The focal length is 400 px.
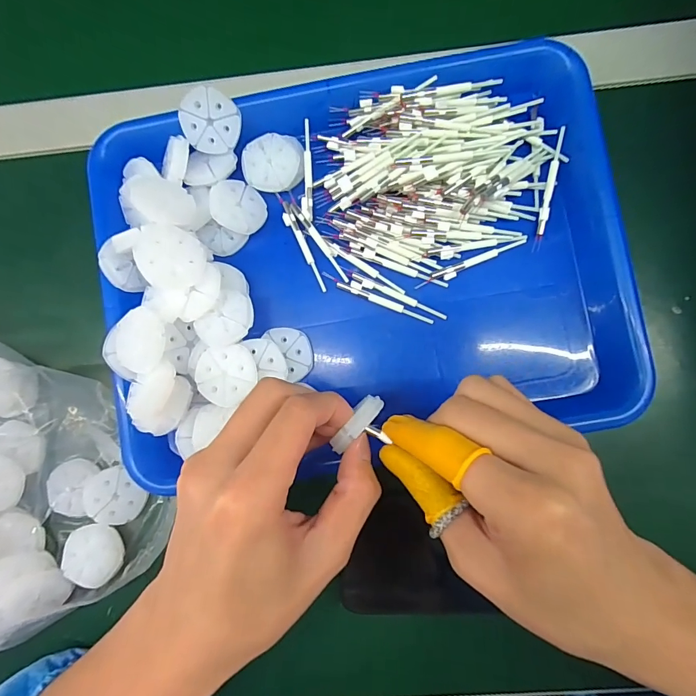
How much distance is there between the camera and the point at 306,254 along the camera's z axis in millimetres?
274

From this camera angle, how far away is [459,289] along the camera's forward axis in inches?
10.56

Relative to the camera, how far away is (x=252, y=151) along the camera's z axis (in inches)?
10.60

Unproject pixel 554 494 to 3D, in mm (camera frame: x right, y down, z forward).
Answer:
(74, 53, 142)

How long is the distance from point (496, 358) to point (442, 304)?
51 mm

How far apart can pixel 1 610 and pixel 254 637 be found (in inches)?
7.74

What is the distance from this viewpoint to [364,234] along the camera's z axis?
0.262m

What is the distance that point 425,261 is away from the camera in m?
0.267

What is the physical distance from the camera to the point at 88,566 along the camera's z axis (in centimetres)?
25.9

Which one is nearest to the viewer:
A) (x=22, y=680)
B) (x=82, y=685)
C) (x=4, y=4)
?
(x=82, y=685)

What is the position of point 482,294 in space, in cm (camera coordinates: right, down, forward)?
(9.2, -3.6, 27.0)

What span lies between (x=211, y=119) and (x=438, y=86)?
14.9 centimetres

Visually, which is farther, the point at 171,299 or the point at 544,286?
the point at 544,286

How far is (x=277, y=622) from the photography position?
17.7cm

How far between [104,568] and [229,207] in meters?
0.251

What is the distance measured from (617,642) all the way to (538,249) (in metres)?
0.216

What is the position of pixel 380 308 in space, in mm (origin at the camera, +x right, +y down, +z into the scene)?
(22, -27, 271)

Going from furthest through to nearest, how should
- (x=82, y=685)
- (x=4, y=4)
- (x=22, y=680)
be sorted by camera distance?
(x=4, y=4)
(x=22, y=680)
(x=82, y=685)

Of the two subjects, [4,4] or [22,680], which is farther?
[4,4]

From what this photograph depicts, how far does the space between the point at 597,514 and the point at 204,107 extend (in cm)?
30.4

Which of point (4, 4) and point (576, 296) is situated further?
point (4, 4)

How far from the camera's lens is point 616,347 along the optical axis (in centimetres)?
24.9

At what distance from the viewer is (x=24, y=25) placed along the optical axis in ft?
1.037
